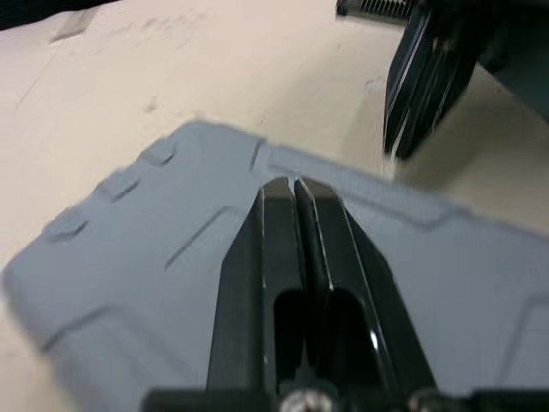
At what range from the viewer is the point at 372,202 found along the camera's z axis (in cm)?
11.1

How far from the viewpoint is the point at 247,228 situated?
0.070 m

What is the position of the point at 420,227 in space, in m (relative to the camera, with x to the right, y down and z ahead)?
(0.045, 0.007, 0.102)

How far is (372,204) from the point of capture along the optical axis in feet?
0.361

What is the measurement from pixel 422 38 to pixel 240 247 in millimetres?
115

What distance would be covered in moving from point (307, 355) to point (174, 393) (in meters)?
0.026

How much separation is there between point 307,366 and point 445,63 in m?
0.123

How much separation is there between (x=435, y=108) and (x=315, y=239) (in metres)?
0.096

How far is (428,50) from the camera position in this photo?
0.419 ft

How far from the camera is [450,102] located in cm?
13.1

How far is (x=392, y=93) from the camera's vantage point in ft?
0.440

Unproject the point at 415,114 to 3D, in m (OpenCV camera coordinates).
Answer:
(0.055, -0.036, 0.130)

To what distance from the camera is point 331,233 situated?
0.216ft

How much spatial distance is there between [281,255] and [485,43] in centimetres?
12.2

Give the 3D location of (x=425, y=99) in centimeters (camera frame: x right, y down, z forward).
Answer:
(5.9, -4.1, 13.0)

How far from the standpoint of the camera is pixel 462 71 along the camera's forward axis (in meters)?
0.129

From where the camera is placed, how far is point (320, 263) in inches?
2.42

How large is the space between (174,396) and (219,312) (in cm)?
1.5
